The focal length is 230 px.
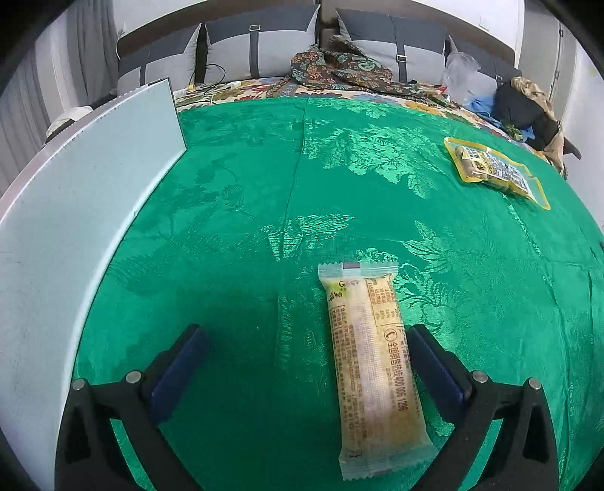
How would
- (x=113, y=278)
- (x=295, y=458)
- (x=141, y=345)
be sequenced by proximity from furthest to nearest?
(x=113, y=278), (x=141, y=345), (x=295, y=458)

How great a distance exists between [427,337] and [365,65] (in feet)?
3.41

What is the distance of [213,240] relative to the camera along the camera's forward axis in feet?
0.49

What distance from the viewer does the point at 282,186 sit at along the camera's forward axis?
0.592 feet

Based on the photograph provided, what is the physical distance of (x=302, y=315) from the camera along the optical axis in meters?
0.12

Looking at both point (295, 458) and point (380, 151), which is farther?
point (380, 151)

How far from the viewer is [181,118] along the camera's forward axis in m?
0.32

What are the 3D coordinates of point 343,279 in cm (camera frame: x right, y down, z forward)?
(2.0, 1.1, 11.9)

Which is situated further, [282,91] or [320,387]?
[282,91]

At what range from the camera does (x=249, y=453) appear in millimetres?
75

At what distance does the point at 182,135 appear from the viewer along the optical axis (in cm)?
21.9

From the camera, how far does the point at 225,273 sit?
0.13m

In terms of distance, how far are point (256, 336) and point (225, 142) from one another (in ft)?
0.74

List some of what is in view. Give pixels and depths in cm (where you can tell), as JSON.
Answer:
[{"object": "long snack bar", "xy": [372, 362], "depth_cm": 9.1}, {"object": "yellow-edged snack packet", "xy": [496, 170], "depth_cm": 18.0}, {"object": "green cloth", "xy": [245, 211], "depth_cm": 16.4}, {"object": "pale board", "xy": [76, 211]}]

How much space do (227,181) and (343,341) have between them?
161mm

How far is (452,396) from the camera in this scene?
2.30 inches

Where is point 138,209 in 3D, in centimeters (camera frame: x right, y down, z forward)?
(-15.0, -4.4, 16.8)

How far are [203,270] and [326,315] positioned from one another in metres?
0.08
